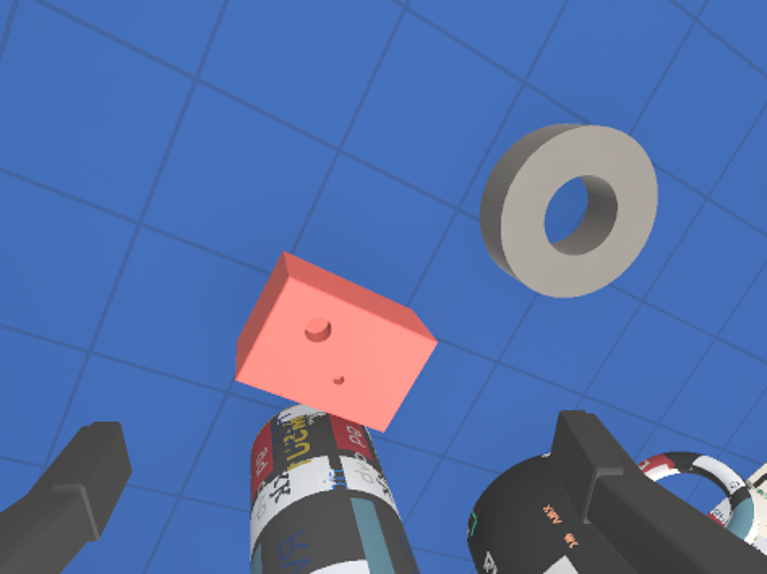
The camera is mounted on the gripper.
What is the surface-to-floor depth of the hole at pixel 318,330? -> around 0.8 cm
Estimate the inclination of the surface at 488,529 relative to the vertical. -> around 5°
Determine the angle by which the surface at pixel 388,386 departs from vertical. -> around 90°
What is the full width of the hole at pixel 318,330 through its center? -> around 1.0 cm
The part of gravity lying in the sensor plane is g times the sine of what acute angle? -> around 25°
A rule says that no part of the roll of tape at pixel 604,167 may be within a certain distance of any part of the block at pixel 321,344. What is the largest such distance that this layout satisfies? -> around 4.1 cm
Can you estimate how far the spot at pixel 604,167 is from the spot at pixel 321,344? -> around 12.6 cm
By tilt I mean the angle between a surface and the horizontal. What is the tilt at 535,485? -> around 85°
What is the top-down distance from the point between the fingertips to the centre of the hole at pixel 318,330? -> around 0.3 cm
